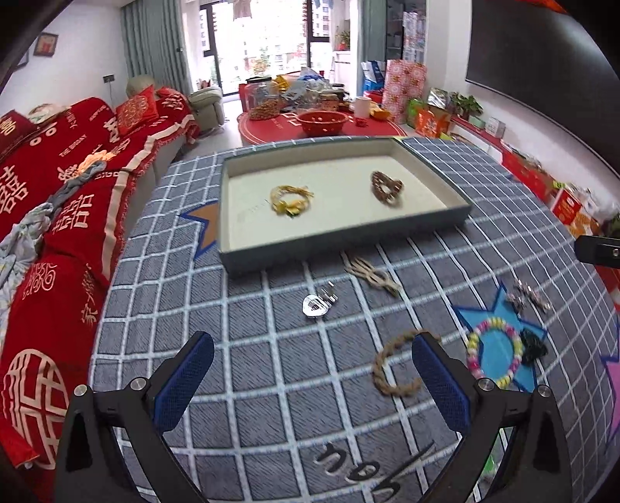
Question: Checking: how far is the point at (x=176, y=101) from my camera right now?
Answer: 56 inches from the camera.

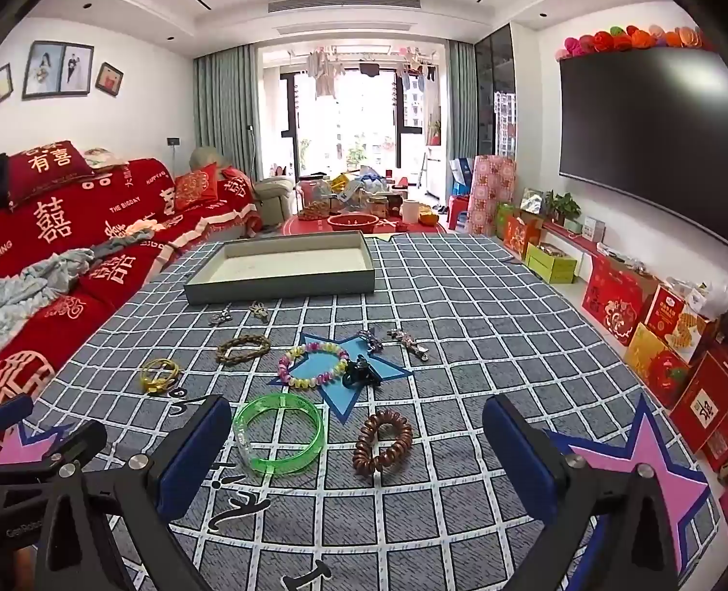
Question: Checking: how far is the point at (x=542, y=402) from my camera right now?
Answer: 9 inches from the camera.

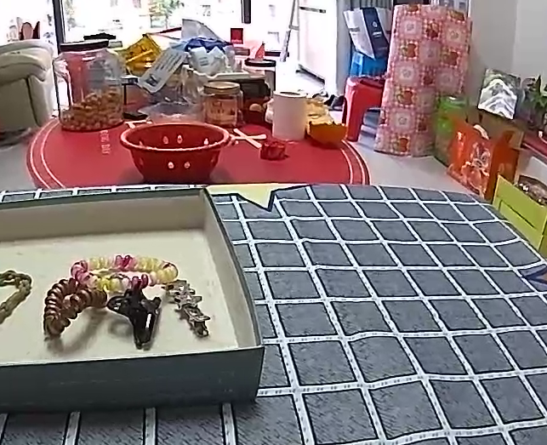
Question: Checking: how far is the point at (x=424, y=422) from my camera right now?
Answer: 10 inches from the camera.

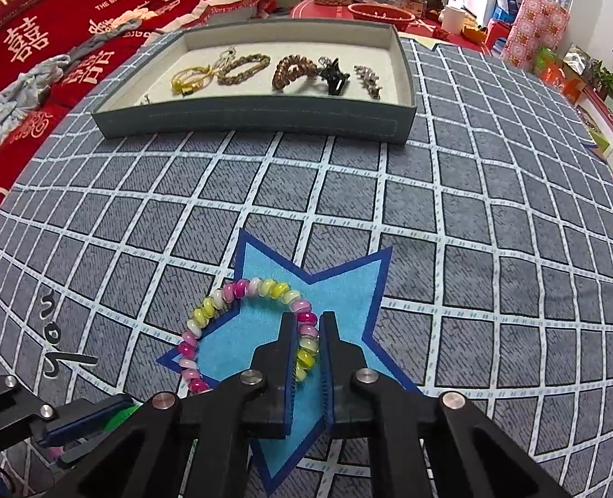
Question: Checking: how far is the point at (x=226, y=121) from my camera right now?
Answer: 8 inches from the camera.

